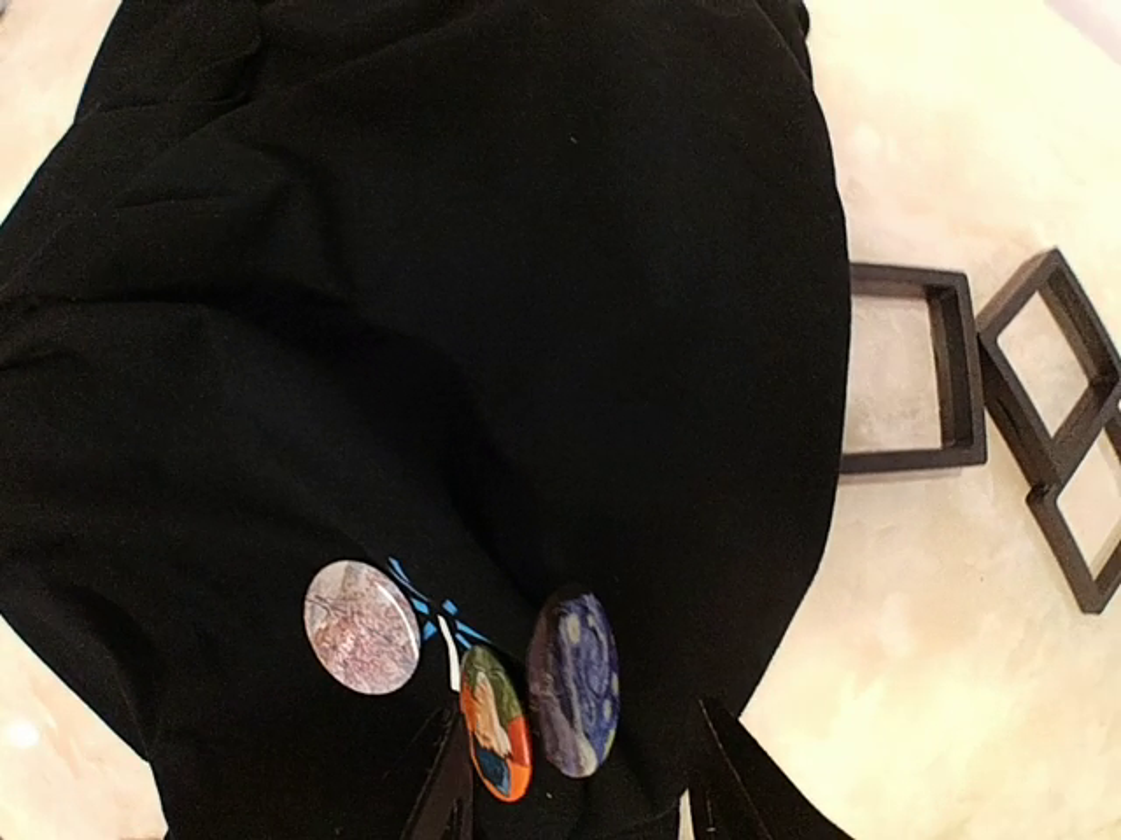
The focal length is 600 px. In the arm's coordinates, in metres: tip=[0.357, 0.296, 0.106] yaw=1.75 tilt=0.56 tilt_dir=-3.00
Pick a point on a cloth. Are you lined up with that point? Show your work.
Cloth: pixel (445, 293)
Going straight down, the gripper lands at: (569, 688)
Gap right in the image ~ -0.034 m
Gap up in the image ~ 0.103 m
Image right, in the arm's axes = (cos(yaw), sin(yaw)) = (cos(1.75), sin(1.75)) = (-0.178, 0.984)
Image up, in the arm's axes = (-sin(yaw), cos(yaw)) = (-0.984, -0.178)
Move = gap right * image right + gap up * image up = -0.034 * (-0.178, 0.984) + 0.103 * (-0.984, -0.178) = (-0.095, -0.052) m
Goal = tip + move = (0.357, 0.296) + (-0.095, -0.052) = (0.262, 0.244) m
Distance to move = sqrt((-0.095)**2 + (-0.052)**2) = 0.108 m
Lined up (within 0.02 m)? 0.108 >= 0.02, so no
